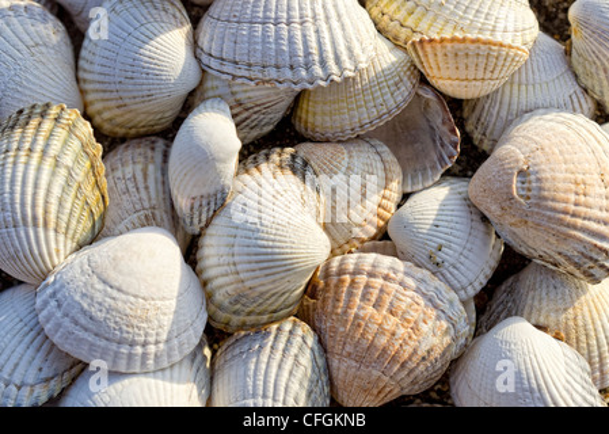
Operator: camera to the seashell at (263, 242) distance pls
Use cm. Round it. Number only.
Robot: 18
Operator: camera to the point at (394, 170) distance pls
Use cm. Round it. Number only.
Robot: 21
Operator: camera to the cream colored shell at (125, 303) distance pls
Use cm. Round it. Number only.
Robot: 18
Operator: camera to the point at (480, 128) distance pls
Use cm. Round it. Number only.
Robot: 21
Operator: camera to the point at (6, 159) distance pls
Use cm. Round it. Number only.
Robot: 18
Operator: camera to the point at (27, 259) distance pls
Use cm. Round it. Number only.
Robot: 18
